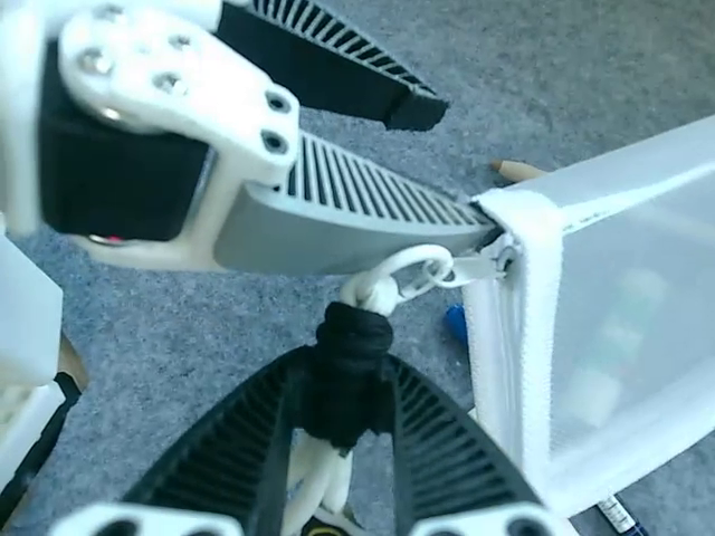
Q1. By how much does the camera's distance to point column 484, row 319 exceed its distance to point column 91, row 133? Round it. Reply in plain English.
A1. Around 3 inches, I think.

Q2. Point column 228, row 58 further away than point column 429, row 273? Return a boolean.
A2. False

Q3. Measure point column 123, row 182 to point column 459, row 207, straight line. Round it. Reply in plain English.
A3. It's about 3 inches.

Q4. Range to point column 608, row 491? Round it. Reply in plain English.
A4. The camera is 8 inches from point column 608, row 491.

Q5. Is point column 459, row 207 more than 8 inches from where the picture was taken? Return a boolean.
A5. False

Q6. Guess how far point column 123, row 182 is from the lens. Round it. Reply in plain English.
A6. Around 3 inches.

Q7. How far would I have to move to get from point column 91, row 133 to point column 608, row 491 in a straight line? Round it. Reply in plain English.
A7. Close to 8 inches.

